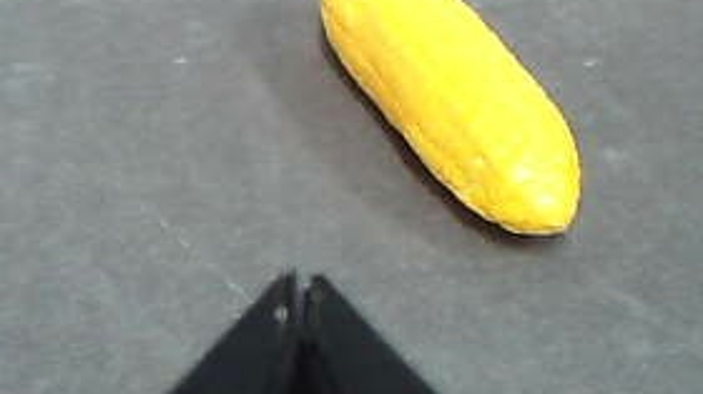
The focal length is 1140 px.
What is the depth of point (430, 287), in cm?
29.9
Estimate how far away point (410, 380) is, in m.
0.101
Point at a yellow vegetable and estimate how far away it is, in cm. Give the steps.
Position in the image: (413, 43)
Edge pixels: (403, 135), (506, 47)
Size in pixels = √((506 - 403)² + (135 - 47)²) = 135 px
Actual size ≈ 4.0 cm
Depth = focal length · actual size / size in pixels = 1140 · 4.0 / 135 = 33.8 cm
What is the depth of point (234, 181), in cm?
33.5
